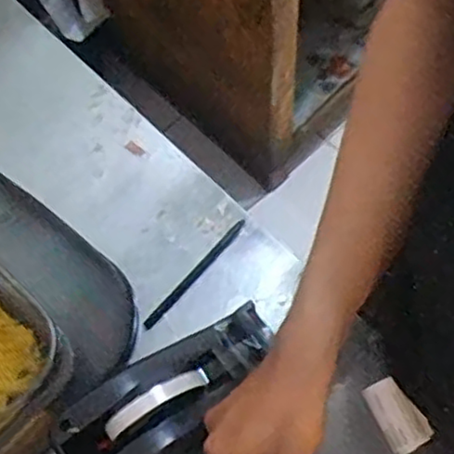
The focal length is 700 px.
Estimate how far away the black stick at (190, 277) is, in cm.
65.6
